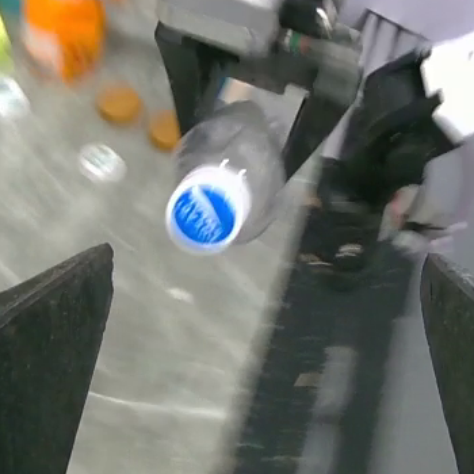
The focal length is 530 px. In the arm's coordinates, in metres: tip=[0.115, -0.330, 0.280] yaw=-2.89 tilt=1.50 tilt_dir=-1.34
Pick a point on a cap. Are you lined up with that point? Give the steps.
Cap: pixel (210, 203)
Where the gripper would land if lowered straight down: (145, 440)
Offset right in the picture ≈ -0.012 m (as if seen from straight overhead; perspective puts the point's pixel right of the landing spot)
Offset up in the picture ≈ 0.043 m
Picture right, in the arm's axes = (cos(yaw), sin(yaw)) = (cos(-2.89), sin(-2.89)) = (-0.969, -0.249)
Picture up, in the arm's axes = (-sin(yaw), cos(yaw)) = (0.249, -0.969)
Move = offset right × picture right + offset up × picture up = -0.012 × (-0.969, -0.249) + 0.043 × (0.249, -0.969) = (0.022, -0.039) m
Target = tip + move = (0.115, -0.330) + (0.022, -0.039) = (0.137, -0.369) m
Length of the move = √(0.022² + (-0.039)²) = 0.045 m
Lined up (within 0.02 m)? 0.045 ≥ 0.02, so no
